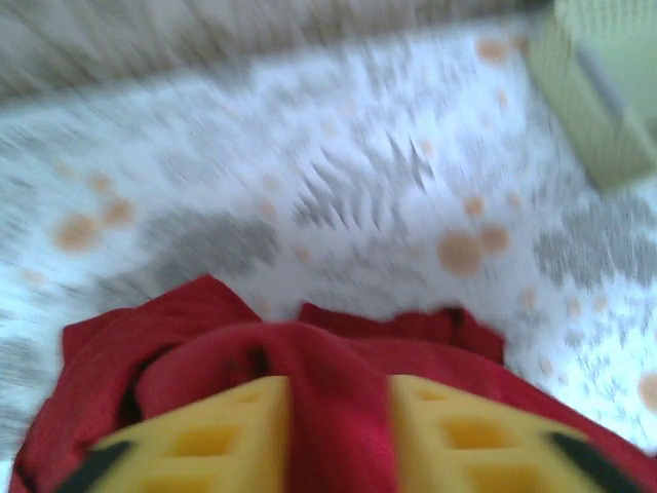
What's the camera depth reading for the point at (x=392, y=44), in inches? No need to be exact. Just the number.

19

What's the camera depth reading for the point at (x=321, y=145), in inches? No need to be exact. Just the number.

17

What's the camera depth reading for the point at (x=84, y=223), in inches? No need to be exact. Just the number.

15

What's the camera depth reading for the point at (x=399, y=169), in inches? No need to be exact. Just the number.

16

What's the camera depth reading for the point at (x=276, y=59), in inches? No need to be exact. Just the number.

18

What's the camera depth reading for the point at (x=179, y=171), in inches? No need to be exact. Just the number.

16

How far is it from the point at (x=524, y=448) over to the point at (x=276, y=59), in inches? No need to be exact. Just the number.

19

